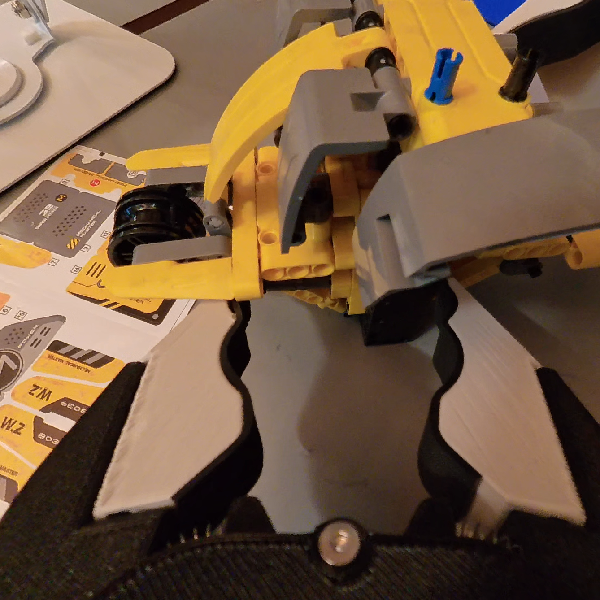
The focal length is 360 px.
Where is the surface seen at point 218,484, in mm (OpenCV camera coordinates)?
(-14, 34, 67)

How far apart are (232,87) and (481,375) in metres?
0.278

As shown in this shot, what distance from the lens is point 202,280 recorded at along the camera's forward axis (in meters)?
0.113

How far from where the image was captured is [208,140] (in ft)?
0.831

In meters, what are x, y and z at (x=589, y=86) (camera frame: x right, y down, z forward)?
(0.106, -0.077, 0.121)

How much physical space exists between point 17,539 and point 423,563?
0.062 meters

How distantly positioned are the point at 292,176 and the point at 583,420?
8.1 centimetres

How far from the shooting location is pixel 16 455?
16.5cm

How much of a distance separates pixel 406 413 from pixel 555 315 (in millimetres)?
99

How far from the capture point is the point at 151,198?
0.419ft

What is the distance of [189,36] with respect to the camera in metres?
0.312

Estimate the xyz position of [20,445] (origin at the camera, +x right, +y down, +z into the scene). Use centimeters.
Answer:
(-11.4, 6.2, 16.6)

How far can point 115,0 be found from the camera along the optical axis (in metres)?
0.341

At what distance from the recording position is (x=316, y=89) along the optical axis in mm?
75

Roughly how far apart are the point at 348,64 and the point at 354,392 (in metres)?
0.127

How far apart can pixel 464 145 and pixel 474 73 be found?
3.0 centimetres

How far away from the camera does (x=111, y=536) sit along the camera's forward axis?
0.059 m

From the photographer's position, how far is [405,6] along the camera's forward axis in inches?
3.54
